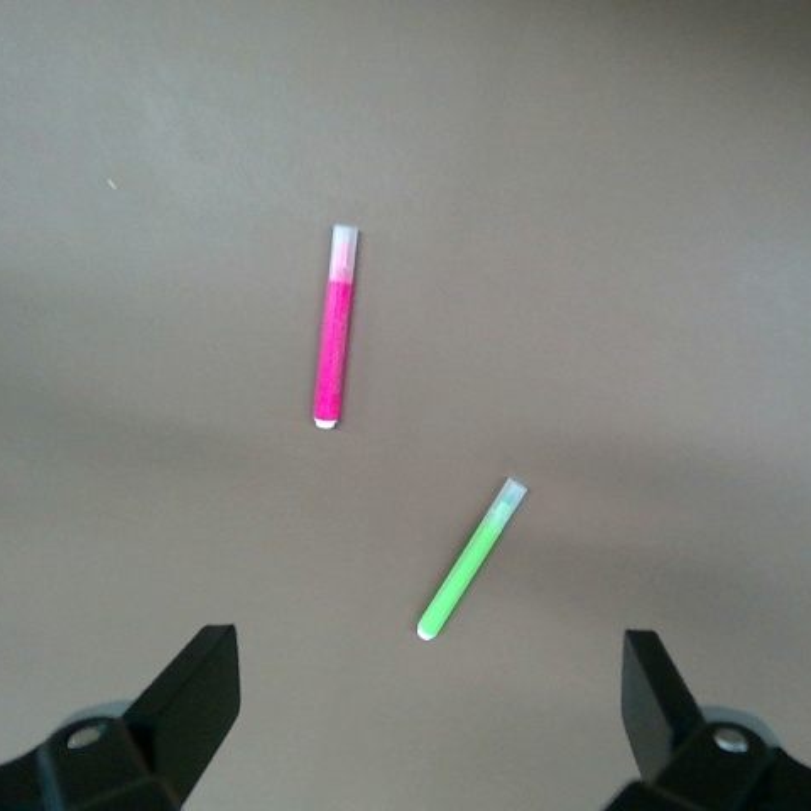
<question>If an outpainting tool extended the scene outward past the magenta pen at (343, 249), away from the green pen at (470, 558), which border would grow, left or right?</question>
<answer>left</answer>
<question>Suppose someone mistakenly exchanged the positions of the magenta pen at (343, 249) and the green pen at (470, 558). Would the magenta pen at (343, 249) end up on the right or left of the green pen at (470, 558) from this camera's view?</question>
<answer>right</answer>
